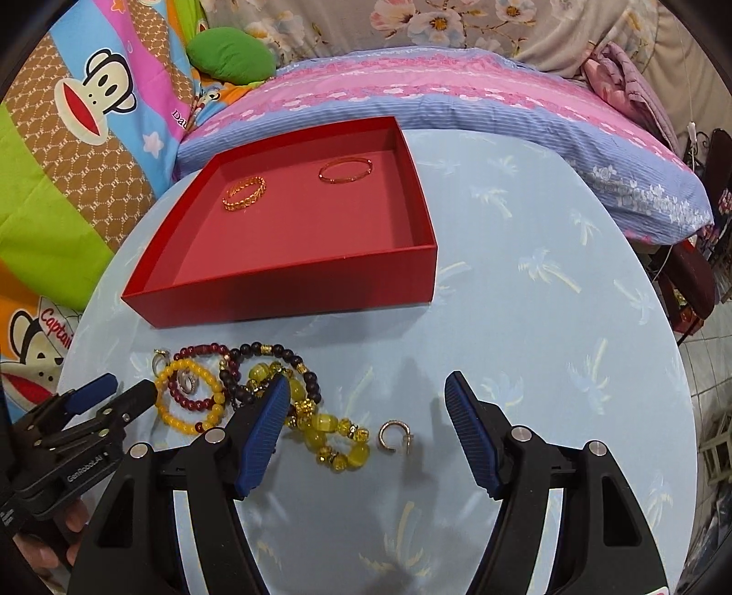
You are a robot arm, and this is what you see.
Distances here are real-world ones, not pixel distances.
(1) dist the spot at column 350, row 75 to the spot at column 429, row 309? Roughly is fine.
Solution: Roughly 71cm in a straight line.
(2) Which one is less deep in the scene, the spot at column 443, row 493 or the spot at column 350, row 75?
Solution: Should be the spot at column 443, row 493.
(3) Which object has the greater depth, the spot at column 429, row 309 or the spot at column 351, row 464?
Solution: The spot at column 429, row 309 is farther.
